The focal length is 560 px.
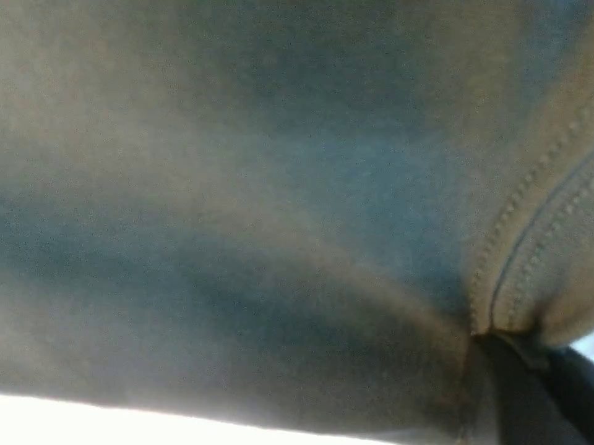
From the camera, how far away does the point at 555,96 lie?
0.11m

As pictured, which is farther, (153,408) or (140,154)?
(153,408)

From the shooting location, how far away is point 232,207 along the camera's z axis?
12.1cm

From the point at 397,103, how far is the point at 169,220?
5.5 centimetres

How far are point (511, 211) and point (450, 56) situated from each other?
3.5cm

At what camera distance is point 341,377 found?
139mm

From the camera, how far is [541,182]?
11.3cm

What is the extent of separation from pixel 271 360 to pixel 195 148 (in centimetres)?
5.7

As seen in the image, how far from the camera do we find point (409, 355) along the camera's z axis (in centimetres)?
13.3

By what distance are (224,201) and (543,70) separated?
6.7cm

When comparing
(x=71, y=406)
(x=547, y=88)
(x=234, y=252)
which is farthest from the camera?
(x=71, y=406)

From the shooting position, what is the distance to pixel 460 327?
0.425 ft

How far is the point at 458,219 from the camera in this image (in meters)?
0.12

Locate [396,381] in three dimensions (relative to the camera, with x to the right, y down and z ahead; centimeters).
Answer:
(2.4, 3.9, 13.7)

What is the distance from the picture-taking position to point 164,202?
0.12 metres

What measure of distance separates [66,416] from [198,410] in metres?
0.04

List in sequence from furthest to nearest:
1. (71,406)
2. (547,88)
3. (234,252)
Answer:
(71,406), (234,252), (547,88)

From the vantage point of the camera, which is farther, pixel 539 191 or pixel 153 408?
pixel 153 408

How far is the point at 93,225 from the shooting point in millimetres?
125

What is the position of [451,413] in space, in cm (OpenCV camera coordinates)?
(3.9, 4.8, 14.0)

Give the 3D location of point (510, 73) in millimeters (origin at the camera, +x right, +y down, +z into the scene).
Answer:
(39, -27, 103)

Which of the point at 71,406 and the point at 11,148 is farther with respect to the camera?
the point at 71,406

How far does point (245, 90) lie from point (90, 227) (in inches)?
1.89
